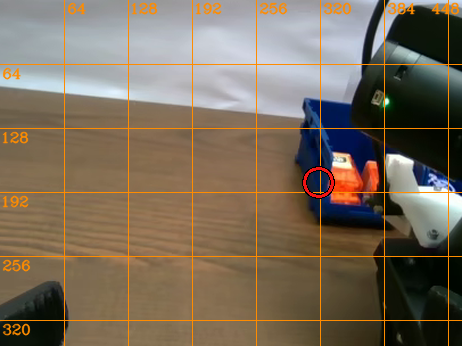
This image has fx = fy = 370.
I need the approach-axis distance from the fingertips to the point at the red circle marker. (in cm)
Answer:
29.6
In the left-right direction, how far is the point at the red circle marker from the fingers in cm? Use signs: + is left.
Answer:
-7.1
